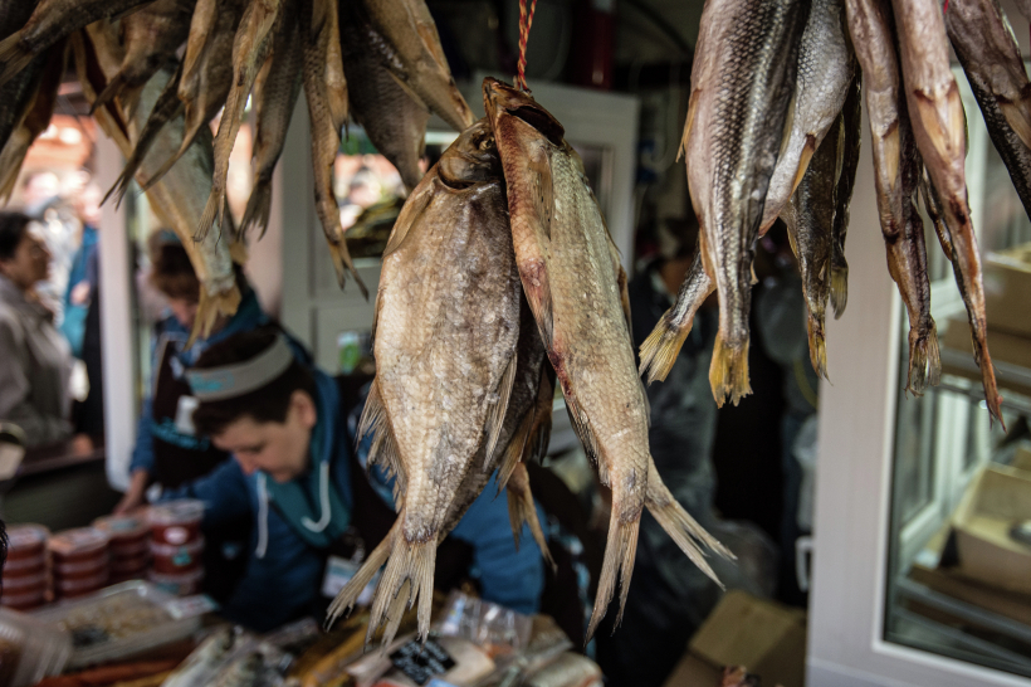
- est. distance the large dried bream at (x=582, y=325) to the red canned lid at (x=78, y=542): 94.7 cm
- closer one (the person in blue hoodie at (x=319, y=486), the packaged food item at (x=118, y=623)): The packaged food item
- farther from viewpoint the stacked canned goods at (x=176, y=546) vs point (x=721, y=3): The stacked canned goods at (x=176, y=546)
